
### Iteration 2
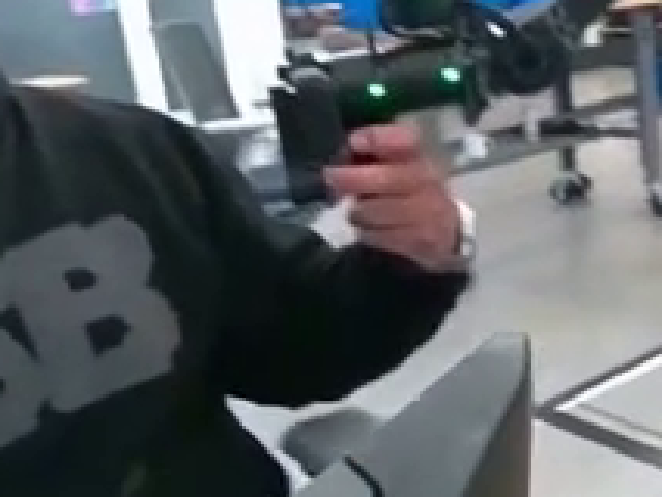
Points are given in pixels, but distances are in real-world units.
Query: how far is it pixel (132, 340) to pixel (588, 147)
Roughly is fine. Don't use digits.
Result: four hundred forty-seven centimetres
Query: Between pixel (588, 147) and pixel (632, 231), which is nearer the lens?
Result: pixel (632, 231)
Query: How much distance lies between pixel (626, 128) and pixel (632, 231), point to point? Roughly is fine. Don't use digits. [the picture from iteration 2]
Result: forty-nine centimetres

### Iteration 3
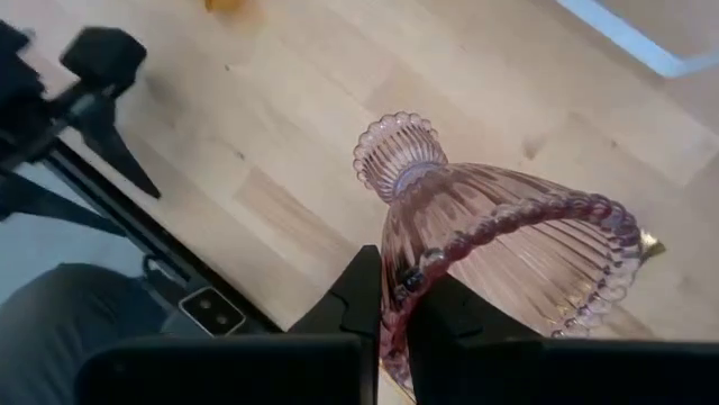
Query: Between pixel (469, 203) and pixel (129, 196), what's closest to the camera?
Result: pixel (469, 203)
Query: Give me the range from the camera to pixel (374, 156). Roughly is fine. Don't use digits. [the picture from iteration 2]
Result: sixty-seven centimetres
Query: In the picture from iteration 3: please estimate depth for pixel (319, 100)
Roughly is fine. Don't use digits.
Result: thirty centimetres
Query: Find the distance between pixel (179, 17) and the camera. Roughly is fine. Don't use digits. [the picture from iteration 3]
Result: thirty-one centimetres
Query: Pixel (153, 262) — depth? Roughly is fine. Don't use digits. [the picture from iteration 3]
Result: thirty-two centimetres
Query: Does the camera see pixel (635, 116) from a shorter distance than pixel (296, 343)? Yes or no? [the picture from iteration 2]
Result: no
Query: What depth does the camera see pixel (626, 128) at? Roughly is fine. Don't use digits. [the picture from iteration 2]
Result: four hundred thirty-three centimetres
